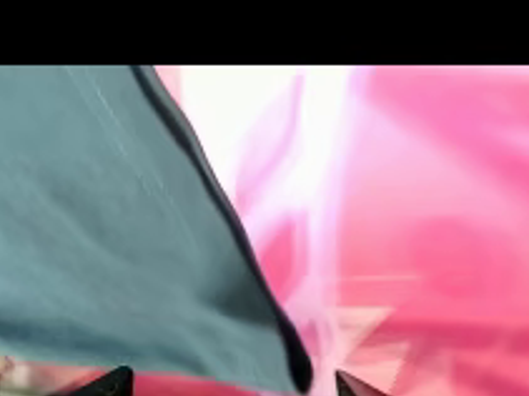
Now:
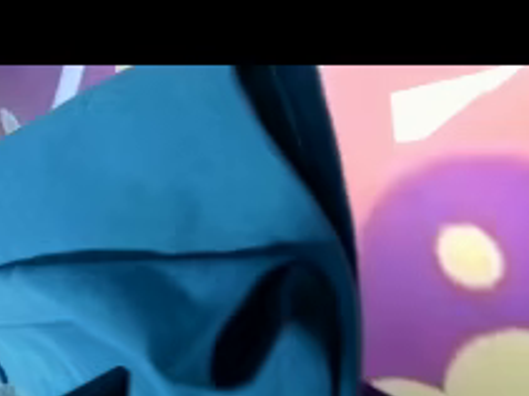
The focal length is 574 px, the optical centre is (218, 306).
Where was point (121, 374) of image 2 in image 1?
on the gripper
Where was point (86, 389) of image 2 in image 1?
on the gripper
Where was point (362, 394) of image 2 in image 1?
on the gripper
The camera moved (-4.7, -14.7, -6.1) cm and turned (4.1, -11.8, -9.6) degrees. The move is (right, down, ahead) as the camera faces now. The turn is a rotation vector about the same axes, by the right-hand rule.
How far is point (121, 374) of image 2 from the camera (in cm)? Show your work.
Match in image 1: it moves with the camera, so can't triangulate
Depth ≈ 15.8 cm
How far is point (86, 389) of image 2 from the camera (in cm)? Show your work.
Match in image 1: it moves with the camera, so can't triangulate
Depth ≈ 14.5 cm
